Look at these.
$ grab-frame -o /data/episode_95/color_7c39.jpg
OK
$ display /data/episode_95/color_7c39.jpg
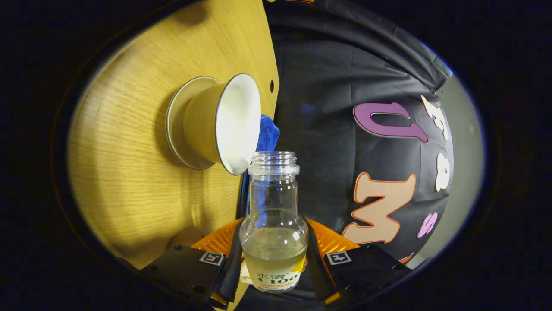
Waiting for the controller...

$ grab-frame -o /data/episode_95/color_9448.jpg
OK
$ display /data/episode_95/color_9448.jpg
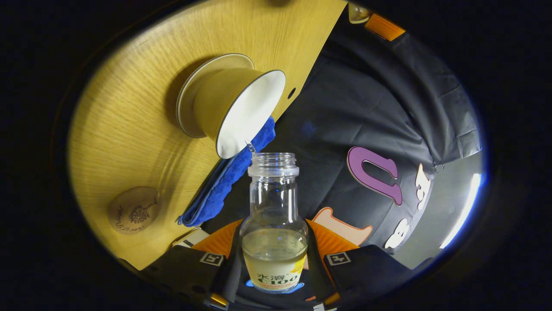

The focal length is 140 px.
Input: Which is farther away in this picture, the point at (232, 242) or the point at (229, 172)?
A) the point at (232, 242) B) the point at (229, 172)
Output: B) the point at (229, 172)
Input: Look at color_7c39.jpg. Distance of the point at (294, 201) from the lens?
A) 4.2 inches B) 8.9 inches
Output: A) 4.2 inches
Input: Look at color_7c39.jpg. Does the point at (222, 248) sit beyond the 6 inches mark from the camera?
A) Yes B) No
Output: B) No
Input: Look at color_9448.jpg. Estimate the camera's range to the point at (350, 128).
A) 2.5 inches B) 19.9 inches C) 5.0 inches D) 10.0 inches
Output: B) 19.9 inches
